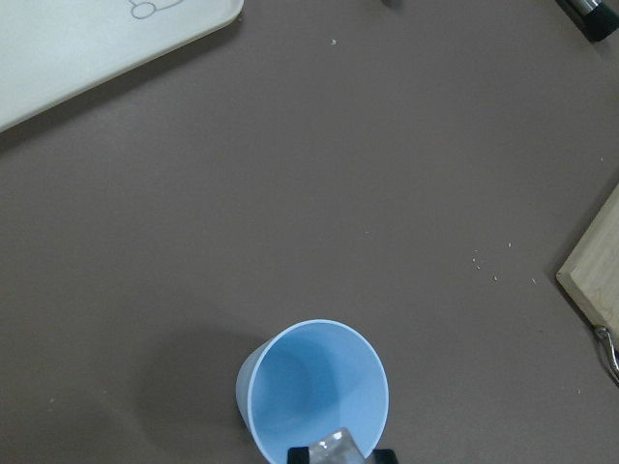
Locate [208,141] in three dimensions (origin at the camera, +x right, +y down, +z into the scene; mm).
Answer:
(-74, -68, 328)

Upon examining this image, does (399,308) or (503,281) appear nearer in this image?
(399,308)

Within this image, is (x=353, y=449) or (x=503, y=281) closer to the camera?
(x=353, y=449)

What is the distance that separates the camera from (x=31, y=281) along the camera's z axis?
267 millimetres

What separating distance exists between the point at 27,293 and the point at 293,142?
20.7 cm

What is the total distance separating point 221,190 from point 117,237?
2.99 inches

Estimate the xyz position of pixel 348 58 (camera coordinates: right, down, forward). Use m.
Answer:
(0.034, -0.154, 0.393)

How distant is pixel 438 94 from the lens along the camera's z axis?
0.420 metres

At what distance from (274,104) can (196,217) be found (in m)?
0.112

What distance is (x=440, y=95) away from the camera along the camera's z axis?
420mm

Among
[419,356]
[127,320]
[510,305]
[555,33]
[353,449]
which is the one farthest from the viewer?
[555,33]

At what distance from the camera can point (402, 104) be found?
401mm

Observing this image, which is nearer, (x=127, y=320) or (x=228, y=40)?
(x=127, y=320)

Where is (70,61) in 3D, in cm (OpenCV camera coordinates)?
(-16.3, -11.8, 30.5)

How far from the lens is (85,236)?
0.930ft

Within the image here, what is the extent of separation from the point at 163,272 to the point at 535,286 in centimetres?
31.8

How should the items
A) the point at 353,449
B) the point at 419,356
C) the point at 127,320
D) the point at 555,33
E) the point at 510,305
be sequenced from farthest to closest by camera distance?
the point at 555,33, the point at 510,305, the point at 419,356, the point at 127,320, the point at 353,449

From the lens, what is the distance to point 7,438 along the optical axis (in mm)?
244

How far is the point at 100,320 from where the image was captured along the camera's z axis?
0.275 metres

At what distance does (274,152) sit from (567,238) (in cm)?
29.6

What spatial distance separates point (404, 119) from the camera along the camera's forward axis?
398 millimetres

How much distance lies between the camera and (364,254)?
35.0 centimetres

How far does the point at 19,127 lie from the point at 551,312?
44.1 cm
